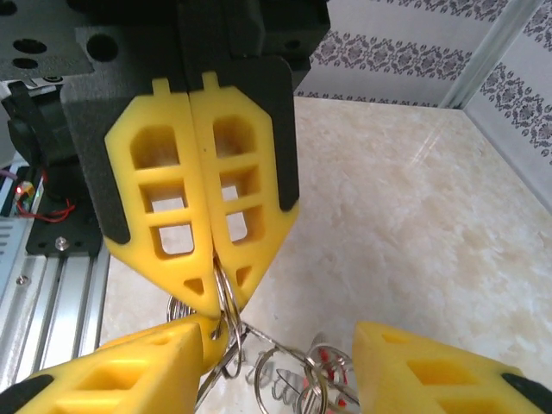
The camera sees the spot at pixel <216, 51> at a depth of 3 in.
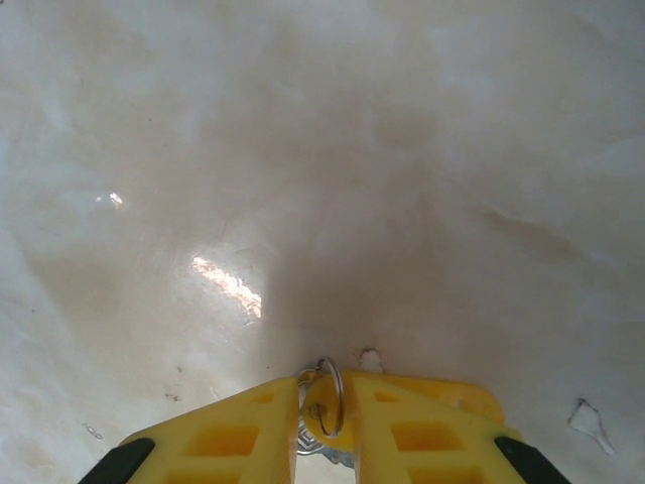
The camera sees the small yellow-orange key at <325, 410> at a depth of 4 in.
